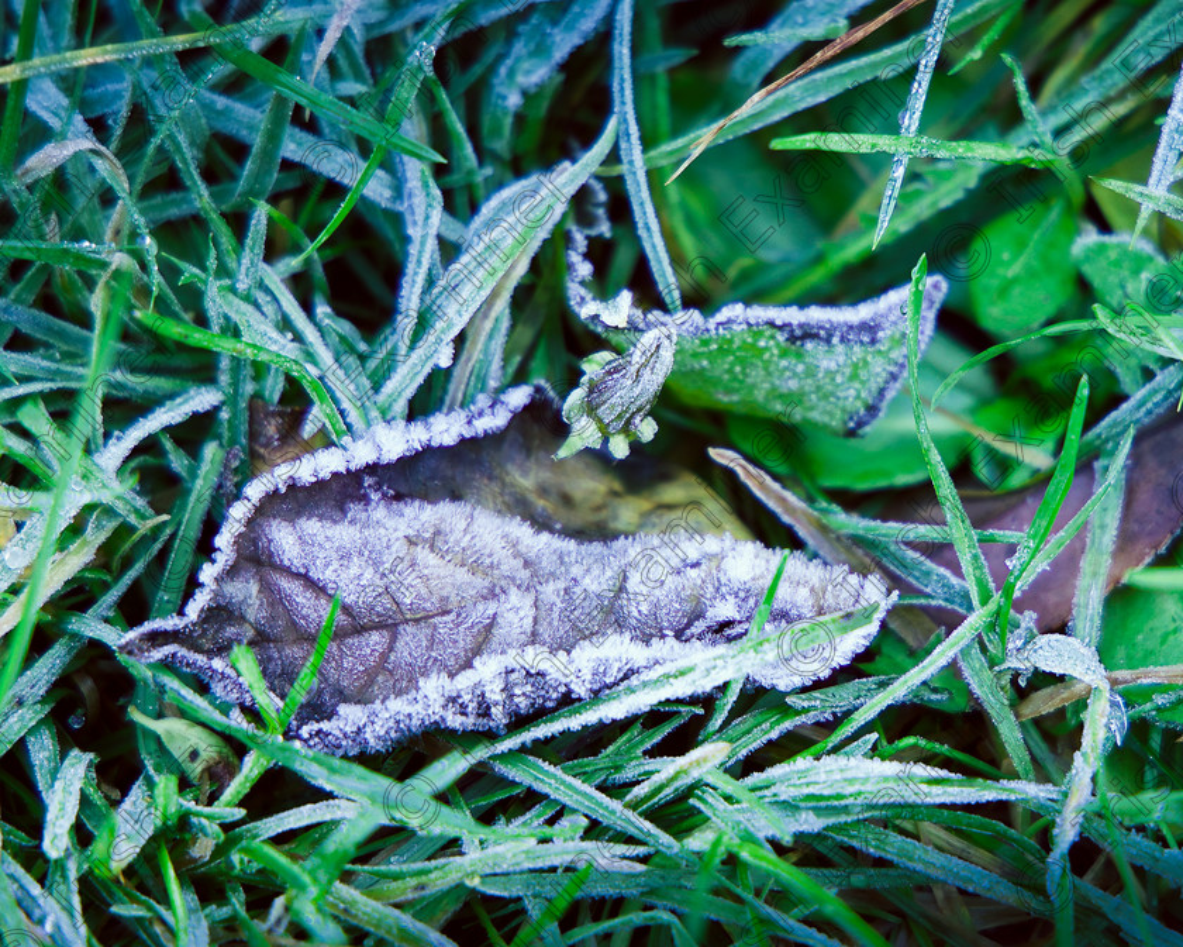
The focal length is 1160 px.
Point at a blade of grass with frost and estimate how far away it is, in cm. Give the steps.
Position in the image: (937, 464)
Opposite edges: (920, 258), (976, 608)
Size in pixels = √((976 - 920)² + (608 - 258)²) = 354 px
Actual size ≈ 3.4 cm
Distance = focal length × actual size / size in pixels = 1160 × 3.4 / 354 = 11.1 cm
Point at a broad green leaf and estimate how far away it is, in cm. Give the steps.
Position in the image: (1025, 269)
Opposite edges: (994, 336), (1058, 200)
Size in pixels = √((1058 - 994)² + (336 - 200)²) = 150 px
Actual size ≈ 1.6 cm
Distance = focal length × actual size / size in pixels = 1160 × 1.6 / 150 = 12.4 cm
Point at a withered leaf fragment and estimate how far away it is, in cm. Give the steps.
Position in the image: (476, 584)
Opposite edges: (121, 646), (882, 584)
Size in pixels = √((882 - 121)² + (646 - 584)²) = 764 px
Actual size ≈ 7.1 cm
Distance = focal length × actual size / size in pixels = 1160 × 7.1 / 764 = 10.8 cm
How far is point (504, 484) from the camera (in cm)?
11.8
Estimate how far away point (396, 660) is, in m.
0.108
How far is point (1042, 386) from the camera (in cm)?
12.7
